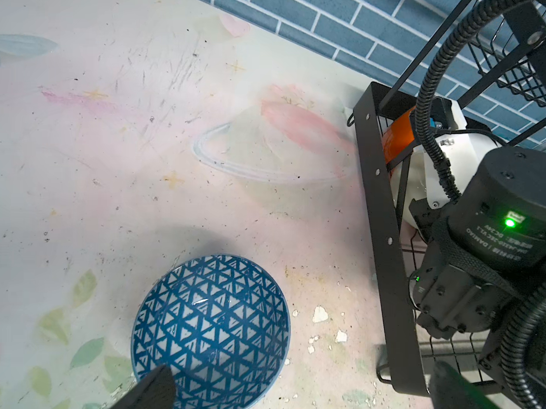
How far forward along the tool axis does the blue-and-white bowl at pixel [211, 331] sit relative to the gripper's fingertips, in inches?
Approx. 4.4 in.
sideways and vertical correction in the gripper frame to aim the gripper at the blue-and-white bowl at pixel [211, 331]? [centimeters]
Left: 8.3 cm and down: 11.1 cm.
